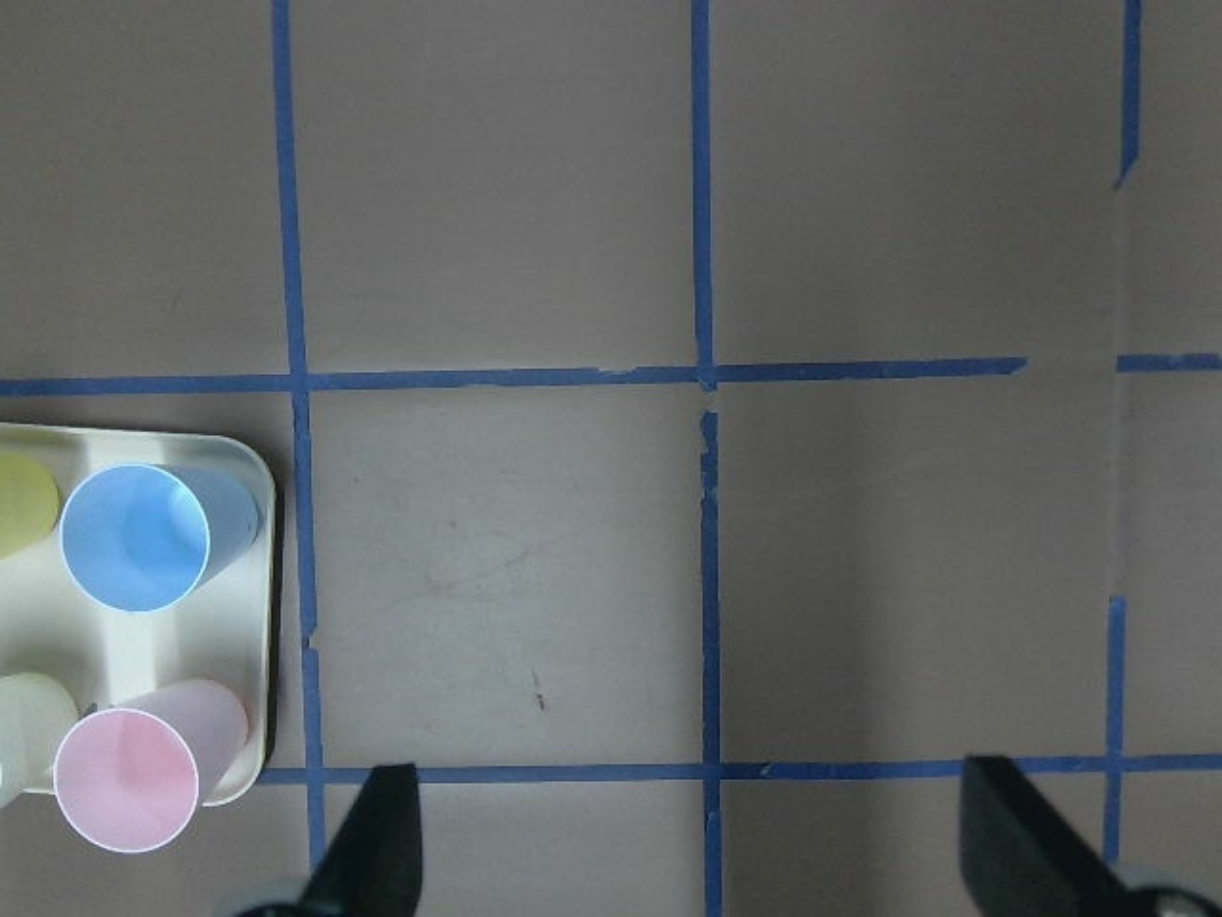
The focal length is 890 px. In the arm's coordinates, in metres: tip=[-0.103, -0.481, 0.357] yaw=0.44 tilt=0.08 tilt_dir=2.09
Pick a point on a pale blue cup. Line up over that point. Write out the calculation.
Pale blue cup: at (149, 533)
Going straight down, the gripper lands at: (647, 539)
Gap right in the picture ≈ -0.282 m
Gap up in the picture ≈ 0.013 m
Picture right, in the arm's axes = (cos(yaw), sin(yaw)) = (cos(0.44), sin(0.44)) = (0.905, 0.426)
Picture up, in the arm's axes = (-sin(yaw), cos(yaw)) = (-0.426, 0.905)
Move = gap right × picture right + gap up × picture up = -0.282 × (0.905, 0.426) + 0.013 × (-0.426, 0.905) = (-0.261, -0.108) m
Target = tip + move = (-0.103, -0.481) + (-0.261, -0.108) = (-0.364, -0.589) m
Length of the move = √((-0.261)² + (-0.108)²) = 0.282 m
Lined up to begin with (within 0.02 m)? 0.282 ≥ 0.02, so no
